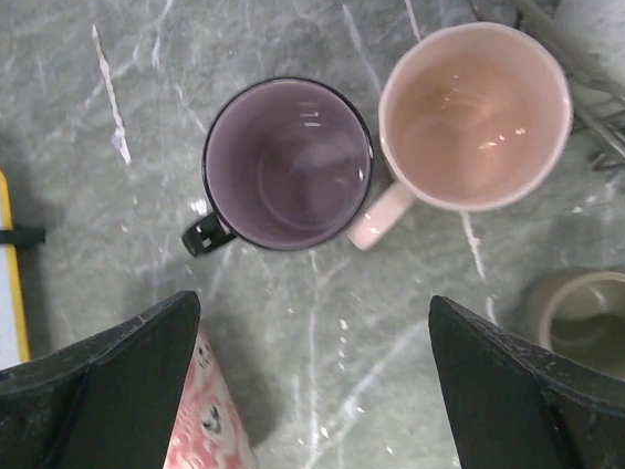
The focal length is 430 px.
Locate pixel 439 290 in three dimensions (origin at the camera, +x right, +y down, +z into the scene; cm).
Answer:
(8.8, 3.9, 29.6)

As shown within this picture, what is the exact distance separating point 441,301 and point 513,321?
184mm

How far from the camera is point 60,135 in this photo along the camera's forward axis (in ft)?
1.100

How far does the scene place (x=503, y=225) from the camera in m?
0.287

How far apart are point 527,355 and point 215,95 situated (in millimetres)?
280

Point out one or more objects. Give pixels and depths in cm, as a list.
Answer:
- mauve mug [288, 163]: 30.4 cm
- peach mug [478, 113]: 24.9 cm

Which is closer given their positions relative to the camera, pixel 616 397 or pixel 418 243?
pixel 616 397

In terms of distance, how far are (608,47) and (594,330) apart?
17.2 centimetres

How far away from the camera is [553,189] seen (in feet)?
0.923

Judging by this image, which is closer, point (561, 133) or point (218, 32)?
point (561, 133)

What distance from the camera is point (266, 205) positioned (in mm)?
293

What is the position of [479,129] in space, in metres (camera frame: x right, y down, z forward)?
(0.100, -0.063, 0.260)

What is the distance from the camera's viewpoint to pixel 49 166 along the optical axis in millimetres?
338

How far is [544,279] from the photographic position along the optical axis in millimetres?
281

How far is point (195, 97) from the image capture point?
31.6 cm

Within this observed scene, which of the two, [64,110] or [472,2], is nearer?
[472,2]

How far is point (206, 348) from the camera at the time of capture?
28.5 cm
